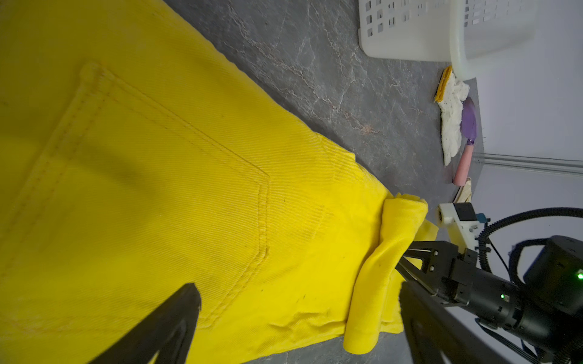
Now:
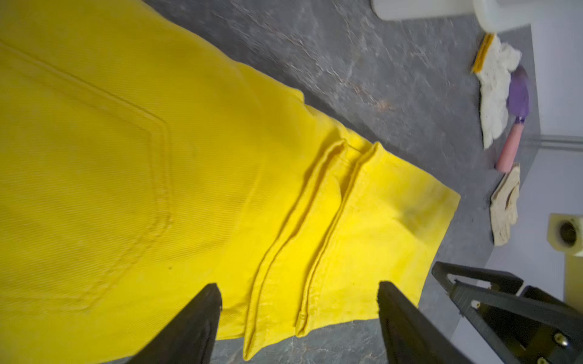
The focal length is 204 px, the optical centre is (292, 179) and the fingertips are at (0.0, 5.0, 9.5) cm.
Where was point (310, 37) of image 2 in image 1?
[309, 68]
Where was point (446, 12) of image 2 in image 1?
[424, 58]
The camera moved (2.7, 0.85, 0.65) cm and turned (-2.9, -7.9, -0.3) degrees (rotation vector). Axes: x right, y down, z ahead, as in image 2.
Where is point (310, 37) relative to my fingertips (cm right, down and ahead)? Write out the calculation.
Same point in image 1: (309, 68)
Lens distortion: small
With the camera's turn undone = (309, 68) rotated by (2.9, 7.9, 0.3) degrees = (339, 52)
Disparity in x = 339 − 310 = 29 px
Pixels from centre = 339 − 292 = 47 px
Depth = (focal length × move right − pixels from centre × move ahead) ÷ disparity = (204 × 2.7 − 47 × 0.65) ÷ 29 = (550.8 − 30.55) ÷ 29 = 520.25 ÷ 29 = 17.9 cm
Right of the camera ≈ 1.6 cm
Down from the camera ≈ -11.7 cm
From the fingertips = (right, down, depth) − fingertips = (1.6, -11.7, 17.9) − (0.0, 5.0, 9.5) = (1.6, -16.7, 8.4) cm
Is that point where the fingertips would close? no
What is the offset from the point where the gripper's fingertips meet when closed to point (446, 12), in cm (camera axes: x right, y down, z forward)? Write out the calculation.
Same point in image 1: (424, 58)
Lens distortion: small
With the camera's turn undone = (424, 58) rotated by (2.9, 7.9, 0.3) degrees = (475, 30)
Disparity in x = 475 − 446 = 29 px
Pixels from centre = 475 − 292 = 183 px
Depth = (focal length × move right − pixels from centre × move ahead) ÷ disparity = (204 × 2.7 − 183 × 0.65) ÷ 29 = (550.8 − 118.95) ÷ 29 = 431.85 ÷ 29 = 14.9 cm
Right of the camera ≈ 11.2 cm
Down from the camera ≈ -11.5 cm
From the fingertips = (right, down, depth) − fingertips = (11.2, -11.5, 14.9) − (0.0, 5.0, 9.5) = (11.2, -16.5, 5.4) cm
Is that point where the fingertips would close? no
